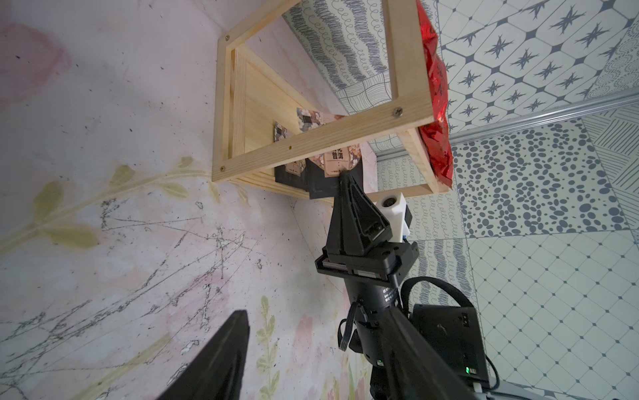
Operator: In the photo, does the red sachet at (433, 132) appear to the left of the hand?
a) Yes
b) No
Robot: b
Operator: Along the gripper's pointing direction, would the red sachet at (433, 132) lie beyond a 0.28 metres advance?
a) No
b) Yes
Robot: a
